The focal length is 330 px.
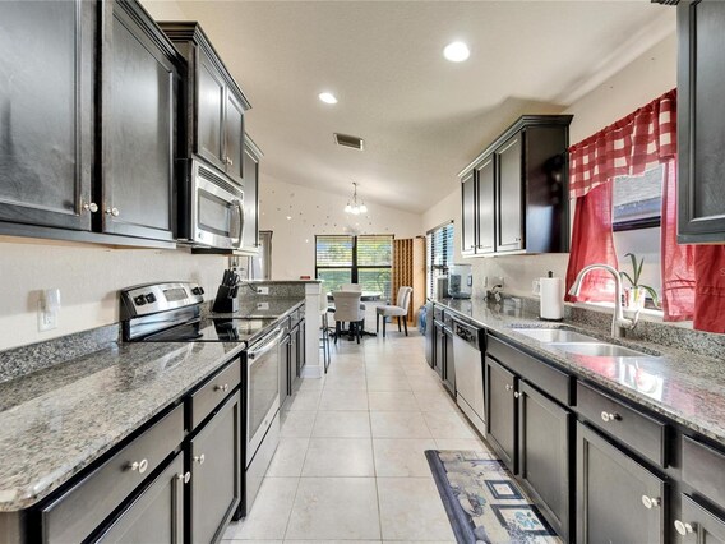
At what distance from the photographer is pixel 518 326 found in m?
2.24

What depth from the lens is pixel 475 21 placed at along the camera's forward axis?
5.63ft

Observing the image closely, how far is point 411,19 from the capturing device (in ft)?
5.89

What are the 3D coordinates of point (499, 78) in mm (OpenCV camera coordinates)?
(871, -1231, 2133)

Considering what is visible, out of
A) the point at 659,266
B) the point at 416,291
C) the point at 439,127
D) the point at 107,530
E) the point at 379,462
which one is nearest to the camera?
the point at 107,530

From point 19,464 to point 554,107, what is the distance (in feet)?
10.4

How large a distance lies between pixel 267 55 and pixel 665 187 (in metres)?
2.61

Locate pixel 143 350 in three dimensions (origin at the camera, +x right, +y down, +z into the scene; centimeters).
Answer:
(-96, 34, 144)

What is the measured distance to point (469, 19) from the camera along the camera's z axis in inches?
67.6

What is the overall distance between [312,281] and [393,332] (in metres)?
3.00

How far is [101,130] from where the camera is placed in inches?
40.8

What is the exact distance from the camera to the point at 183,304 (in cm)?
204

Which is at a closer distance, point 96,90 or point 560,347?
point 96,90

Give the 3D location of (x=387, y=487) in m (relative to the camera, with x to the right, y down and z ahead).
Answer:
(0.14, 1.26, 1.96)

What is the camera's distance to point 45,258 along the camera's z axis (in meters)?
1.20

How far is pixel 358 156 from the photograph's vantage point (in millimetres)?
4311

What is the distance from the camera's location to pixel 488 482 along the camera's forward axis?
6.58 feet

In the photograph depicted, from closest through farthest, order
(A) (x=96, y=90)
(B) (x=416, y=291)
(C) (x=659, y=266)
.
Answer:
(A) (x=96, y=90), (C) (x=659, y=266), (B) (x=416, y=291)

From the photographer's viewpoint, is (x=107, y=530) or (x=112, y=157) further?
(x=112, y=157)

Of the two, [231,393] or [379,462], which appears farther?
[379,462]

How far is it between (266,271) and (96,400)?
623 centimetres

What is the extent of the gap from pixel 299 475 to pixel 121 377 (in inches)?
54.4

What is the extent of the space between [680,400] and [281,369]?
2.30m
